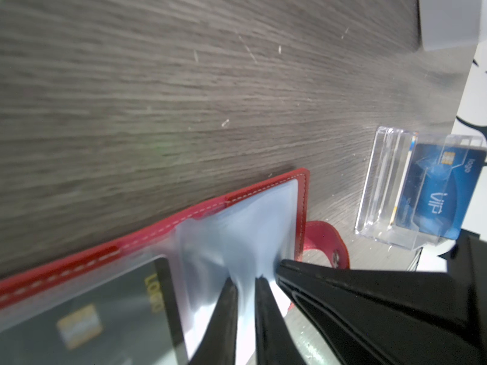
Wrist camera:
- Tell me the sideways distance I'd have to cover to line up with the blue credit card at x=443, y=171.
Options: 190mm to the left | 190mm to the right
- 190mm to the right
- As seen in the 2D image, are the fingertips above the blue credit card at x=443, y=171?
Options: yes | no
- no
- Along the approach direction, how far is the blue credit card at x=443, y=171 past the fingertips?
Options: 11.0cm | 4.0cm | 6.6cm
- 11.0cm
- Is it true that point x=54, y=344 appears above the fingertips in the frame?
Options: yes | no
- no
